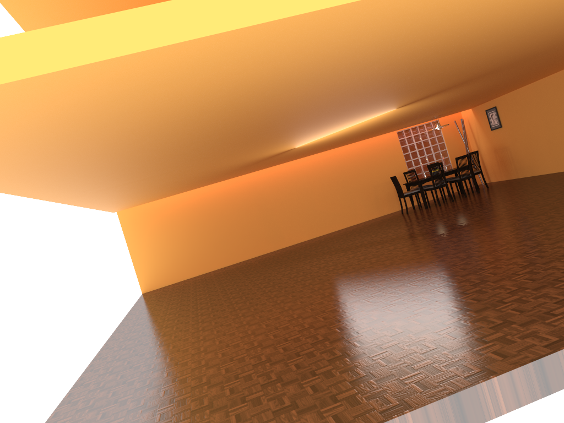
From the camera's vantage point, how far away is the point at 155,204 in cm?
1004

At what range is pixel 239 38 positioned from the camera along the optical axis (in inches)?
81.7

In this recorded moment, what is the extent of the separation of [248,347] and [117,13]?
8.55 ft

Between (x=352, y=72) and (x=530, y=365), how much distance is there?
7.14ft

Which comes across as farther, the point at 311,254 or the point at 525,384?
the point at 311,254

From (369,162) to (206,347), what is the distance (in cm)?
761

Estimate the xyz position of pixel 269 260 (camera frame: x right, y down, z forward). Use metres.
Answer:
(-0.23, 0.90, 9.05)

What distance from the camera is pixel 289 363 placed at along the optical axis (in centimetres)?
309

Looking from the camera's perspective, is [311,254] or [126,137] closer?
[126,137]

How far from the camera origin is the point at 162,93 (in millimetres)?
2544

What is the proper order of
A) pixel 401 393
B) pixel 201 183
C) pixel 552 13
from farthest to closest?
pixel 201 183
pixel 552 13
pixel 401 393

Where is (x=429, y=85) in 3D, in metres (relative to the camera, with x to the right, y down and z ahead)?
(1.59, -1.35, 5.25)

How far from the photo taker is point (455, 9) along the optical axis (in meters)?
2.63

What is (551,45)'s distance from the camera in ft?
16.4

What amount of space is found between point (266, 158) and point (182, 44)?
5989 millimetres

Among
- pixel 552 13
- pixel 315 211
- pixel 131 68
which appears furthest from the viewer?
pixel 315 211

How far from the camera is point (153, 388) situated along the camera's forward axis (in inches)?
135

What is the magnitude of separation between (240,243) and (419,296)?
6.91m

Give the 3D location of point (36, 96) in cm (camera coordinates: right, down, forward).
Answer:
(-102, -48, 202)

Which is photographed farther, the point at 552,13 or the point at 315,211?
the point at 315,211

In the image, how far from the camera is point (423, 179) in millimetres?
9677

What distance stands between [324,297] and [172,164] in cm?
218

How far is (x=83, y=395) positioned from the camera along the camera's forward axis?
3.79 m
